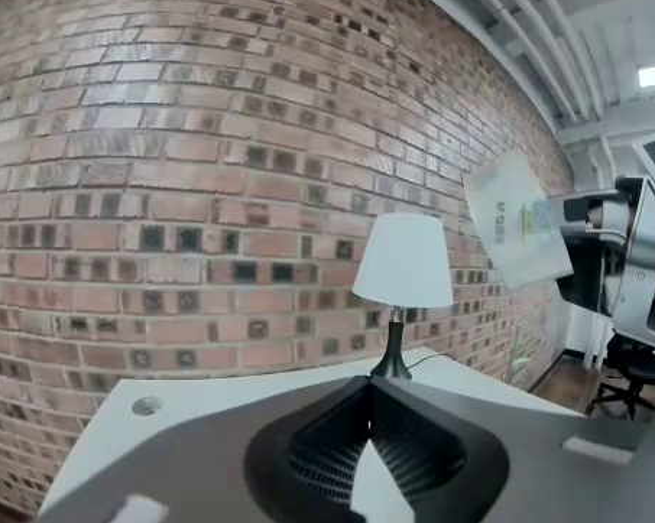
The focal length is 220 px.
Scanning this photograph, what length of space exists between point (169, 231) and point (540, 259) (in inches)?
20.49

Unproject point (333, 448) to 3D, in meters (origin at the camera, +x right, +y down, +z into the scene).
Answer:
(0.000, 0.071, 0.067)

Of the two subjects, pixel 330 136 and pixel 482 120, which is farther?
pixel 482 120

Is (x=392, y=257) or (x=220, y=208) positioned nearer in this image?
(x=392, y=257)

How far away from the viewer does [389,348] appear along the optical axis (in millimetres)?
440

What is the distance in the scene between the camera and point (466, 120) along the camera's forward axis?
0.671m

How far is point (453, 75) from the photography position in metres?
0.647

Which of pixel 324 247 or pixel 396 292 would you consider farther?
pixel 324 247

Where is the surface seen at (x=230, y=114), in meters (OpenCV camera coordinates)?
(-0.211, -0.304, 0.403)

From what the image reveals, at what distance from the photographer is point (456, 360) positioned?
68.6cm

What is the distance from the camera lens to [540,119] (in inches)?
42.20

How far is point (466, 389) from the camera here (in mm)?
362

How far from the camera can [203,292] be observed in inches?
15.96

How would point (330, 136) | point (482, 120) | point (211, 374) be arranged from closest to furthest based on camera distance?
point (211, 374) → point (330, 136) → point (482, 120)

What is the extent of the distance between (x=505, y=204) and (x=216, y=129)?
50.3 centimetres

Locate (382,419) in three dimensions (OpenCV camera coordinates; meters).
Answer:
(0.022, 0.070, 0.081)

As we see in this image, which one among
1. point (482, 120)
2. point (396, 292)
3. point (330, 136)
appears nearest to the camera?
point (396, 292)

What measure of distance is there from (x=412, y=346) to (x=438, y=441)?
627mm

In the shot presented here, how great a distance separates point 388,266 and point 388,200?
0.252 m

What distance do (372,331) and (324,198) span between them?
0.353 m

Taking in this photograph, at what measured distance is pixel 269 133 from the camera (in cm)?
43.4

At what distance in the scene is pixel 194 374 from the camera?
0.396 m

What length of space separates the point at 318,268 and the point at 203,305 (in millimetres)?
249
